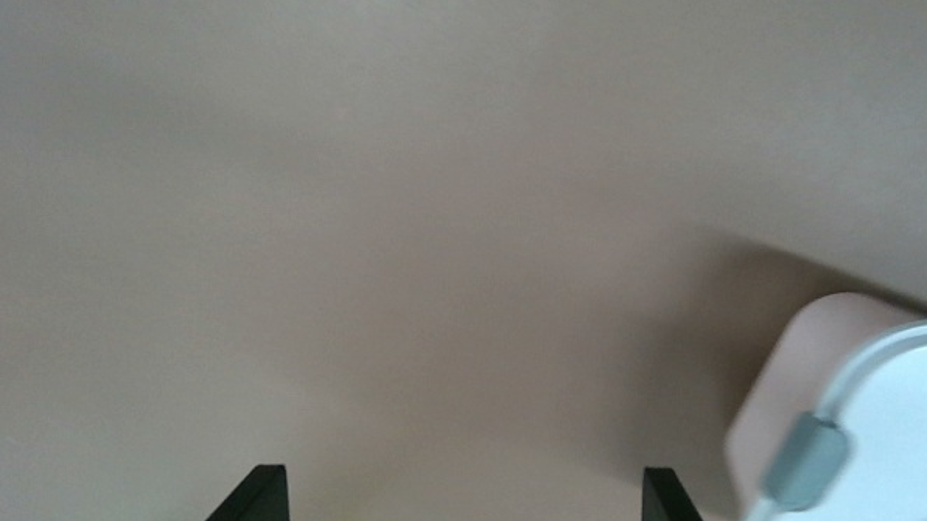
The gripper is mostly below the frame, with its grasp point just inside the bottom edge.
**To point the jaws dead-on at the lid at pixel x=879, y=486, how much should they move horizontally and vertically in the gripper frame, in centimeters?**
Move the gripper 25.2 cm to the right and 9.5 cm down.

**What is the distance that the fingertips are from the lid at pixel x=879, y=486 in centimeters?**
Around 34.4 cm, I'd say.

